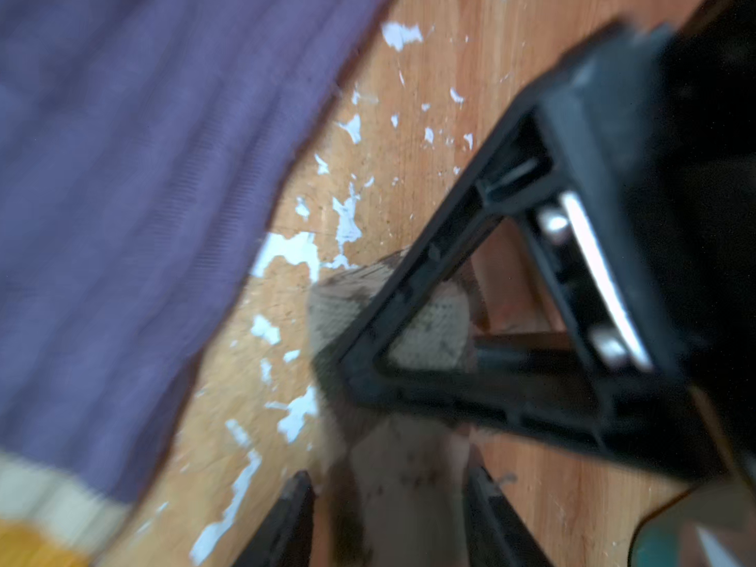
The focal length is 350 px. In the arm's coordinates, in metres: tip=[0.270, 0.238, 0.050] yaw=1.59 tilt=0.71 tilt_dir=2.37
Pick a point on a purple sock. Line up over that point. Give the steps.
Purple sock: pixel (67, 175)
Where the gripper would land: (334, 439)
Gap right in the image ~ -0.071 m
Gap up in the image ~ 0.075 m
Image right, in the arm's axes = (cos(yaw), sin(yaw)) = (cos(1.59), sin(1.59)) = (-0.019, 1.000)
Image up, in the arm's axes = (-sin(yaw), cos(yaw)) = (-1.000, -0.019)
Move = gap right * image right + gap up * image up = -0.071 * (-0.019, 1.000) + 0.075 * (-1.000, -0.019) = (-0.074, -0.072) m
Target = tip + move = (0.270, 0.238) + (-0.074, -0.072) = (0.196, 0.166) m
Distance to move = sqrt((-0.074)**2 + (-0.072)**2) = 0.103 m
Lined up to begin with (within 0.02 m)? 0.103 >= 0.02, so no
